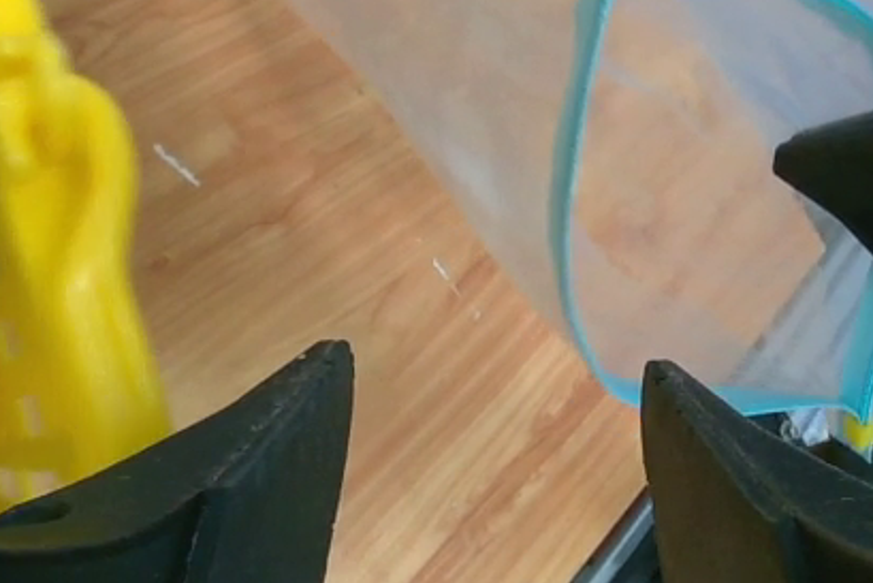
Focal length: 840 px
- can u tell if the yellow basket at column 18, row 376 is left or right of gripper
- Left
